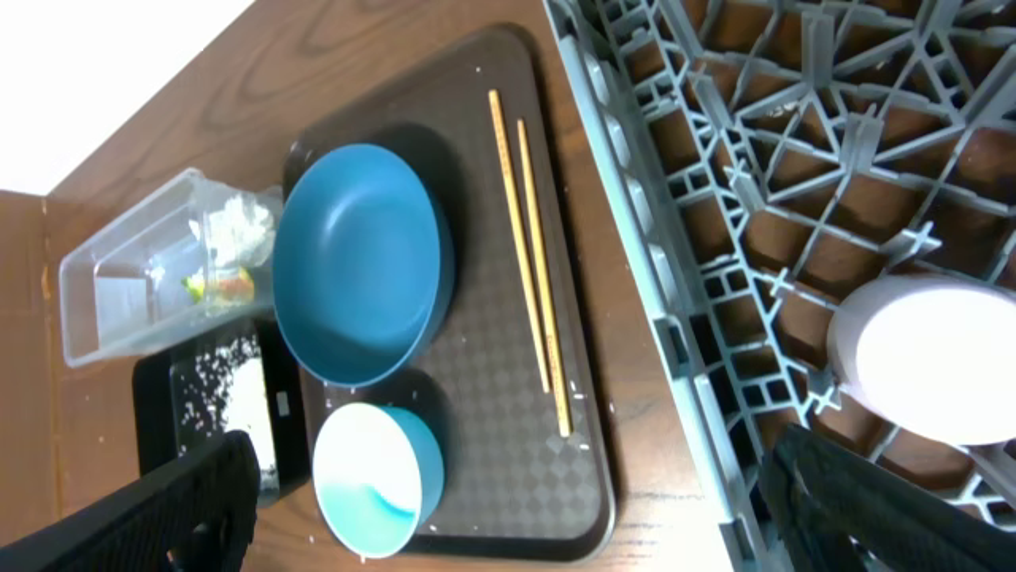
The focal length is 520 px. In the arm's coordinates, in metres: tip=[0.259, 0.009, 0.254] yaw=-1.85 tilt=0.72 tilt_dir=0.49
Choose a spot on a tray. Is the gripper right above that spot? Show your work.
Tray: at (527, 501)
Spot straight below the gripper: (700, 378)
Gap right in the picture ≈ -0.139 m
Gap up in the picture ≈ -0.107 m
Picture right, in the arm's axes = (cos(yaw), sin(yaw)) = (cos(-1.85), sin(-1.85)) = (-0.276, -0.961)
Picture up, in the arm's axes = (-sin(yaw), cos(yaw)) = (0.961, -0.276)
Move = gap right × picture right + gap up × picture up = -0.139 × (-0.276, -0.961) + (-0.107) × (0.961, -0.276) = (-0.064, 0.163) m
Target = tip + move = (0.259, 0.009) + (-0.064, 0.163) = (0.195, 0.172) m
Length of the move = √((-0.064)² + 0.163²) = 0.175 m
Lined up (within 0.02 m)? 0.175 ≥ 0.02, so no
